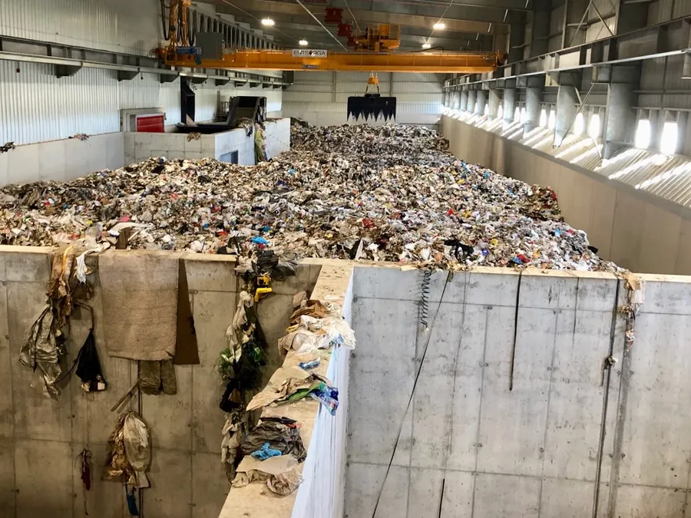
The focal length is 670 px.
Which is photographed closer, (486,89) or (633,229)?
(633,229)

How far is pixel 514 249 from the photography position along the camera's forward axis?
9.77 m

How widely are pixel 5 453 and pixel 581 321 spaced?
708 centimetres

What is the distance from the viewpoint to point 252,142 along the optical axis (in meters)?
25.3

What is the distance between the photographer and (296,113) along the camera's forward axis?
45767mm

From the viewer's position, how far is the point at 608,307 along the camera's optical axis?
24.8ft

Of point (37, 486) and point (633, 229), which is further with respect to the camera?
point (633, 229)

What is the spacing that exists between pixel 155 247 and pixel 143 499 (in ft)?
10.4

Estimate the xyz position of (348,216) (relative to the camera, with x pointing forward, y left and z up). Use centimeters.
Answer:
(1173, -4, 74)

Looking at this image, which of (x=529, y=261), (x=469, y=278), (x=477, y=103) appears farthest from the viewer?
(x=477, y=103)

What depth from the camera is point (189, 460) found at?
8.07 meters

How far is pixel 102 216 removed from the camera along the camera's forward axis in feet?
37.7

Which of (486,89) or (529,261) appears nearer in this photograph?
(529,261)

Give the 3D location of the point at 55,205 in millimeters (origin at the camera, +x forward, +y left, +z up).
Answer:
(12203, 5401, 1002)

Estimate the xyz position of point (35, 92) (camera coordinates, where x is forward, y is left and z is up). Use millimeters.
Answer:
(15245, 7223, 3886)

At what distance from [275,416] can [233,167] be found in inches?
553

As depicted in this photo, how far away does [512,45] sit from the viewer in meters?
21.6

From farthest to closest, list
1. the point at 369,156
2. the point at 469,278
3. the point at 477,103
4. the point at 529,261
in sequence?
the point at 477,103 → the point at 369,156 → the point at 529,261 → the point at 469,278

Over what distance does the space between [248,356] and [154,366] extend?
122 centimetres

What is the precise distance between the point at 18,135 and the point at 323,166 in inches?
358

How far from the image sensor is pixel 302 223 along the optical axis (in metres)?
11.3

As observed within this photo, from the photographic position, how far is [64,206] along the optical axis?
1218cm

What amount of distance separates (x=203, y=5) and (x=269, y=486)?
24589 millimetres
